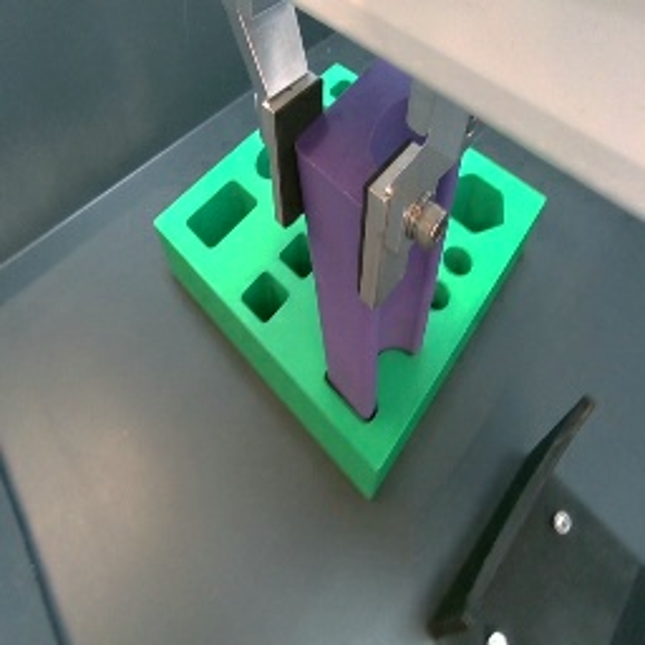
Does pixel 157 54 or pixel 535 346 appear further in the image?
pixel 157 54

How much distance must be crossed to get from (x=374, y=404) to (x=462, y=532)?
99 mm

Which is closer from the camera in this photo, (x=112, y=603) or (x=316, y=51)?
(x=112, y=603)

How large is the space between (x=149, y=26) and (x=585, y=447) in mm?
467

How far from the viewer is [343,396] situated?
0.797 feet

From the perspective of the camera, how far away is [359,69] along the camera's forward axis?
490 millimetres

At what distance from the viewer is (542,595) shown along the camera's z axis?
0.238m

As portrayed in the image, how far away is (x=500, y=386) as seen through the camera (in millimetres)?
304

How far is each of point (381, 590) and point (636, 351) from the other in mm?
254

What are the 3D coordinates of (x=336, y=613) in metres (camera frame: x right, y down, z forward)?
(0.013, 0.136, 0.242)

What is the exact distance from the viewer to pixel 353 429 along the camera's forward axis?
0.241 m

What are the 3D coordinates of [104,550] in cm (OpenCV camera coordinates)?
(-14.0, 11.4, 25.8)

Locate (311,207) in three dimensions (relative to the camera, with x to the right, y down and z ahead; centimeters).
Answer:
(-0.2, -3.1, 14.3)

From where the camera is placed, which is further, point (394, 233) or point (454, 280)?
point (454, 280)

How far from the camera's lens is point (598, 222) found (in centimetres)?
37.4

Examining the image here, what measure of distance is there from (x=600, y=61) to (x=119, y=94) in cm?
42.3

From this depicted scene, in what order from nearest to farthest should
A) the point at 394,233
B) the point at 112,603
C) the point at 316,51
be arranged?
the point at 394,233 → the point at 112,603 → the point at 316,51

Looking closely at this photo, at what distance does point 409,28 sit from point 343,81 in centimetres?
34.8

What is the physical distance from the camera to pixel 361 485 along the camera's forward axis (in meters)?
0.263

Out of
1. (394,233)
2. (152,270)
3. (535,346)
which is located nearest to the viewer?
(394,233)

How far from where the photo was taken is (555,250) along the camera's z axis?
14.19 inches

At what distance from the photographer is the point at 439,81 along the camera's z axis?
0.076 m

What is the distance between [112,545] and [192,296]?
6.14 inches
